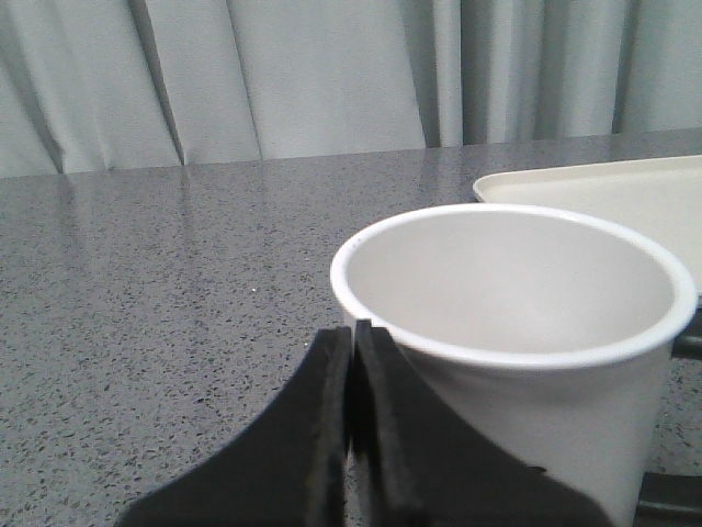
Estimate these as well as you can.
closer one? the table near [166, 284] / pixel [518, 202]
A: the table near [166, 284]
B: pixel [518, 202]
=> A: the table near [166, 284]
Is pixel [262, 133] nearer to the point the photo was taken from than the mug near [517, 328]?
A: Yes
B: No
=> B: No
Camera distance of pixel [523, 78]?
A: 602 mm
B: 299 mm
C: 149 mm
=> A: 602 mm
How far does the camera sit from pixel [627, 111]?
A: 635 mm
B: 355 mm
=> A: 635 mm
From this vantage point, how far off is pixel [174, 343]?
A: 281 mm
B: 185 mm
C: 427 mm
=> A: 281 mm
What is the depth value of pixel [268, 175]?
A: 135 mm
B: 347 mm
C: 555 mm
D: 217 mm
=> C: 555 mm
